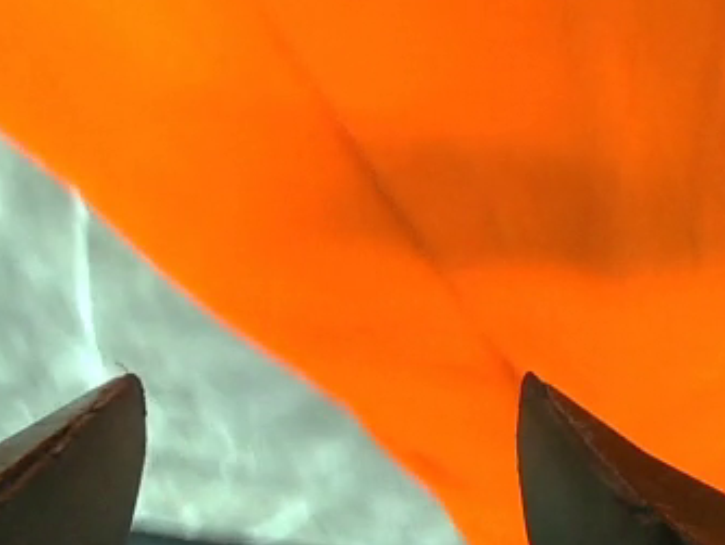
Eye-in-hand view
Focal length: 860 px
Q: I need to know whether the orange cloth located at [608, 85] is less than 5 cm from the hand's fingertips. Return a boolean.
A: false
